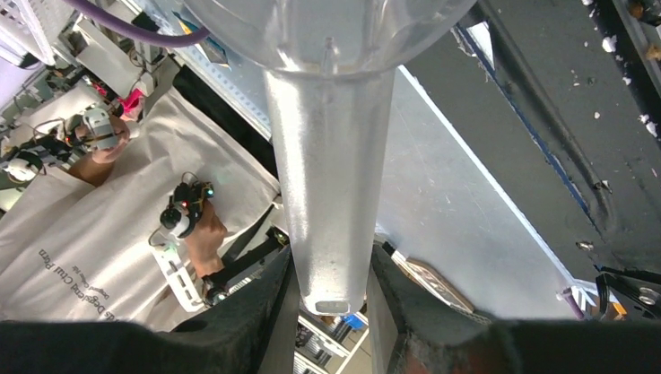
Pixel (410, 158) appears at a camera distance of 14.7 inches.
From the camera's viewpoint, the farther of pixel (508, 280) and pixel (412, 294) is pixel (508, 280).
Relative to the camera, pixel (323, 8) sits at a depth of 2.5 inches.
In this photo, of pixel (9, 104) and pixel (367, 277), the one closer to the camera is pixel (367, 277).
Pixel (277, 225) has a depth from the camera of 37.4 inches.
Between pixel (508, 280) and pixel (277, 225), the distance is 23.3 inches.
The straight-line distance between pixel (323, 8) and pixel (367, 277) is 3.2 inches.
